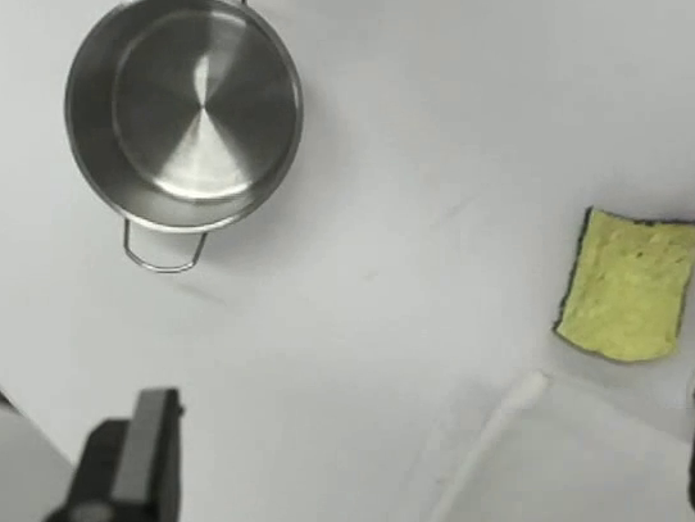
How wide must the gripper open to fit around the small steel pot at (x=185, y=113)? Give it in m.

It's about 0.105 m across.

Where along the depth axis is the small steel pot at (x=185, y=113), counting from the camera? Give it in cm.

The small steel pot at (x=185, y=113) sits about 43.6 cm away.

